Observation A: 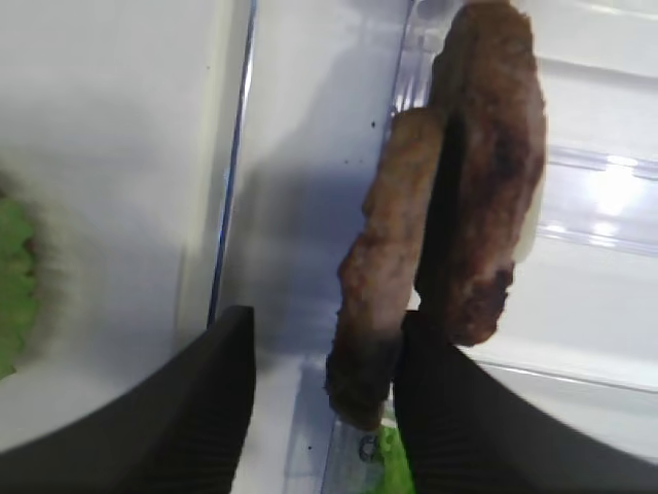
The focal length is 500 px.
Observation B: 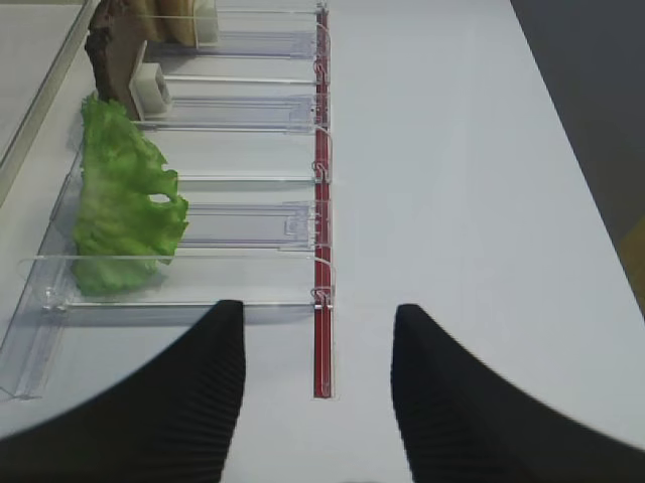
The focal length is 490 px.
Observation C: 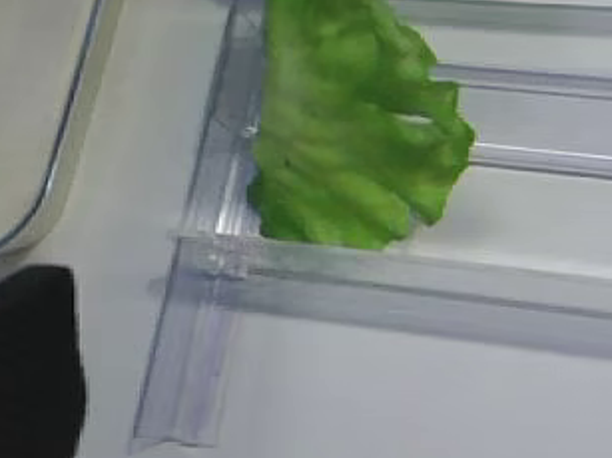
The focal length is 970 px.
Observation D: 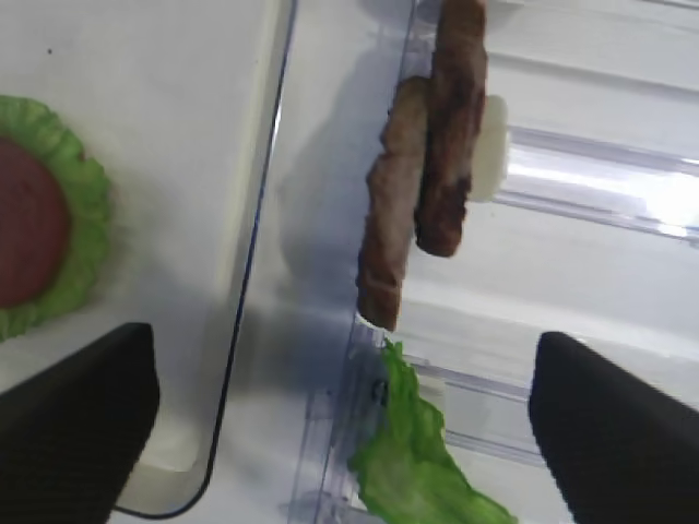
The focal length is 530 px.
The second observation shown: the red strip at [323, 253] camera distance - 33.5 cm.
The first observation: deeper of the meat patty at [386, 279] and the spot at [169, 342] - The spot at [169, 342].
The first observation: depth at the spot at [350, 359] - 11.5 cm.
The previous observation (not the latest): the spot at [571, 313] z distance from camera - 30.1 cm.
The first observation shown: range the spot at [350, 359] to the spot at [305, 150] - 10.4 cm.
